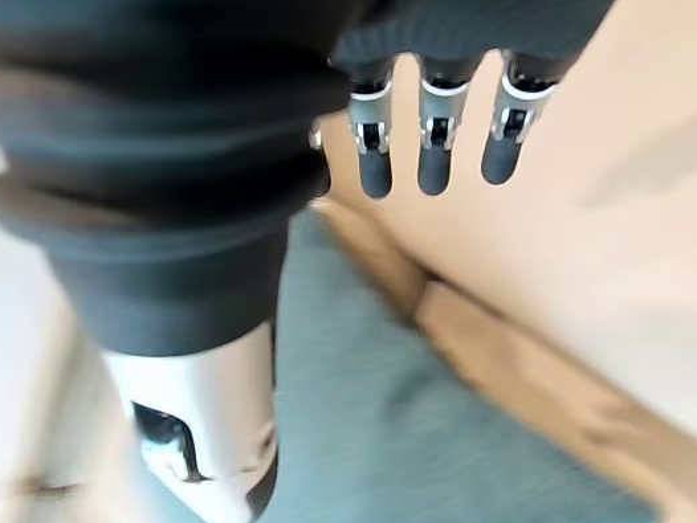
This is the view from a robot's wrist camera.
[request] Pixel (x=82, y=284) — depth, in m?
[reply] 0.07 m
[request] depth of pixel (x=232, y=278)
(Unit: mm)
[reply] 68 mm
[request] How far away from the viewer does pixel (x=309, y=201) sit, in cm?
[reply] 7 cm
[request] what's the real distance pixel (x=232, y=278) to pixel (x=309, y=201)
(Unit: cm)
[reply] 2 cm
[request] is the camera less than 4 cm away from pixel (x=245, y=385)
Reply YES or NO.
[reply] NO
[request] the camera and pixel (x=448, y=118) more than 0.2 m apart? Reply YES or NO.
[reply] NO
